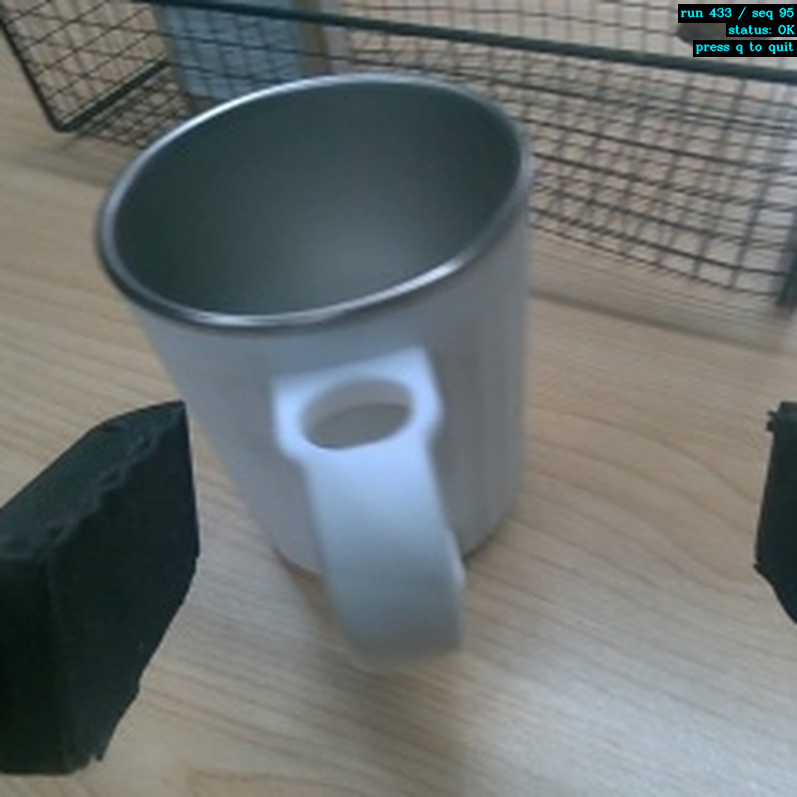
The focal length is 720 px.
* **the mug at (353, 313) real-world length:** 12.3 cm.
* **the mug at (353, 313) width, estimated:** 7.2 cm.
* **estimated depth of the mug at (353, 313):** 11.3 cm.
